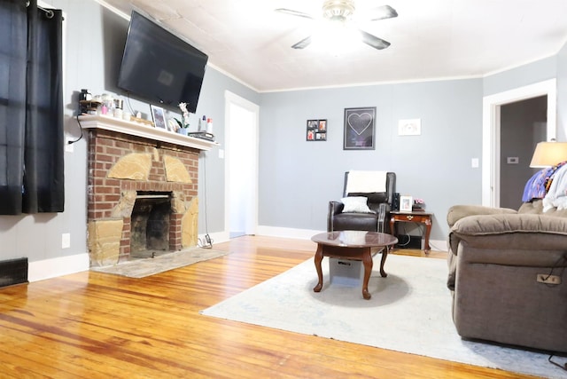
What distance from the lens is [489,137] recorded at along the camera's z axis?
4590 millimetres

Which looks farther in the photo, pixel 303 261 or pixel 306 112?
pixel 306 112

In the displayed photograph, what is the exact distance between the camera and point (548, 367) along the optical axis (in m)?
1.44

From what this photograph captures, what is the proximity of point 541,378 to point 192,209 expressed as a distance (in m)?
3.57

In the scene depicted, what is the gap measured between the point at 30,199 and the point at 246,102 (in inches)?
138

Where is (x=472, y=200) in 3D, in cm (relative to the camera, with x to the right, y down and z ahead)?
(258, 14, 471)

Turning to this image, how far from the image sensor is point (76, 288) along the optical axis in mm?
2504

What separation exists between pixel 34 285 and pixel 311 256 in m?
2.57

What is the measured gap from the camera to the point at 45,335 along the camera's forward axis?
1.69 meters

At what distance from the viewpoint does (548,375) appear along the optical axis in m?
1.37

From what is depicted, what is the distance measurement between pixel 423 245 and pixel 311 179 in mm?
1901

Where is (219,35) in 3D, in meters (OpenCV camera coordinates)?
(-0.69, -1.64, 3.70)

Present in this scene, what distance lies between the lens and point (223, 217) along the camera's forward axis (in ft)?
16.1

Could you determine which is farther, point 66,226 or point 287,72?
point 287,72

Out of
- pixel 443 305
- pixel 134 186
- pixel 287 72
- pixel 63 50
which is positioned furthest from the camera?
pixel 287 72

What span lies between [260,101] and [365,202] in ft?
8.28

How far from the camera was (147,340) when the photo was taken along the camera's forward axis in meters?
1.66

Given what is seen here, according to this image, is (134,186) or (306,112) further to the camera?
(306,112)

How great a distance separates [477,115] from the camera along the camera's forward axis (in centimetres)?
470

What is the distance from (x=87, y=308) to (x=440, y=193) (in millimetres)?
4439

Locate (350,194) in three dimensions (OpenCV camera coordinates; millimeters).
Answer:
(964, 77, 4984)

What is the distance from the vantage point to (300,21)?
10.8 feet

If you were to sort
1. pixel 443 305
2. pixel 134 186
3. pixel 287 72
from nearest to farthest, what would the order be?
1. pixel 443 305
2. pixel 134 186
3. pixel 287 72
